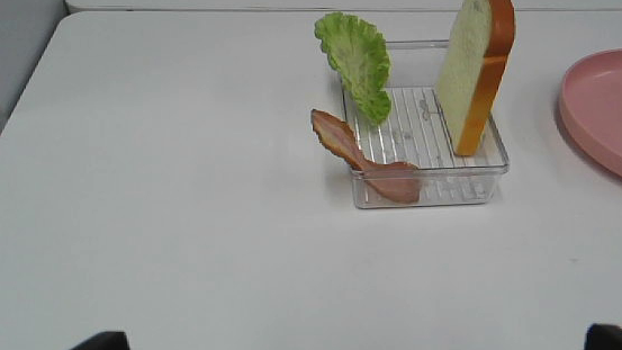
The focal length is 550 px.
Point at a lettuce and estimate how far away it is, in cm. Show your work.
Location: (355, 64)
Opposite edges: (332, 12), (390, 103)
Apparent size = √((390 − 332)² + (103 − 12)²) = 108 px
True size ≈ 10.3 cm
Depth = focal length × true size ÷ apparent size = 550 × 10.3 ÷ 108 = 52.5 cm
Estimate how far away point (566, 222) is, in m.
0.486
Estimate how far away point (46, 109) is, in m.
0.552
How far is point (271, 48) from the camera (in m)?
0.638
